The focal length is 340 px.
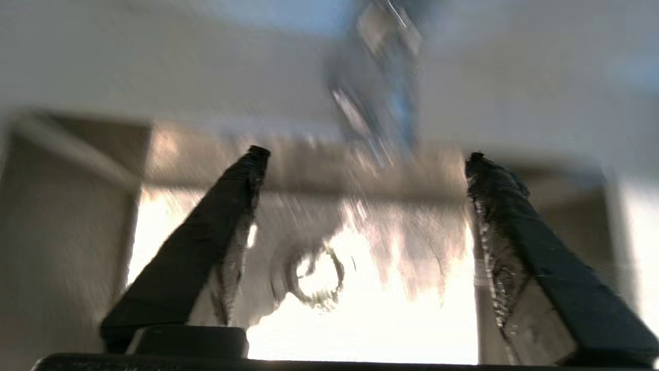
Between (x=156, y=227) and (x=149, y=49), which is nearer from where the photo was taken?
(x=149, y=49)

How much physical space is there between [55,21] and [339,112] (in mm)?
226

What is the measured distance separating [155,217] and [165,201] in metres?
0.02

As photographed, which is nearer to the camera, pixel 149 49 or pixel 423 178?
pixel 149 49

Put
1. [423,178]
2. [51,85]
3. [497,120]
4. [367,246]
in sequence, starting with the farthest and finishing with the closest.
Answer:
1. [367,246]
2. [423,178]
3. [497,120]
4. [51,85]

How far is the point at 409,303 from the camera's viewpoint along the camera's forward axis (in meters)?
0.47

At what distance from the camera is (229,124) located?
0.872ft

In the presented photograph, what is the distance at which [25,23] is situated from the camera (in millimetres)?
248

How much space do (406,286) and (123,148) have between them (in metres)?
0.39

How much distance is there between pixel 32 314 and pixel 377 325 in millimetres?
371

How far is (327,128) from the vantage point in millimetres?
280

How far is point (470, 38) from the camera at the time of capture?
29.2cm

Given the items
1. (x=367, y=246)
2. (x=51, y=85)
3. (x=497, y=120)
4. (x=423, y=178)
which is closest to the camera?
(x=51, y=85)

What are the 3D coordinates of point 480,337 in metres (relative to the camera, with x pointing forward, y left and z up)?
(0.476, -0.213, -0.207)

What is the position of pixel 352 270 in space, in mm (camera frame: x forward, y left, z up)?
(472, -31, -110)

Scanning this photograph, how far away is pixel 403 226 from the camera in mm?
491

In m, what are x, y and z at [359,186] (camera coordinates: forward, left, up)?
(0.409, -0.036, 0.006)

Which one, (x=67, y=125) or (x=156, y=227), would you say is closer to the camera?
(x=67, y=125)

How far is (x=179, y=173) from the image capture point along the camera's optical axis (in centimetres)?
37.2

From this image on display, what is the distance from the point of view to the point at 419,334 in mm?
468

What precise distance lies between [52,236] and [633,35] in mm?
524

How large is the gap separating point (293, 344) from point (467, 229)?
0.30 m

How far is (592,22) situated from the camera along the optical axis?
27.3 centimetres
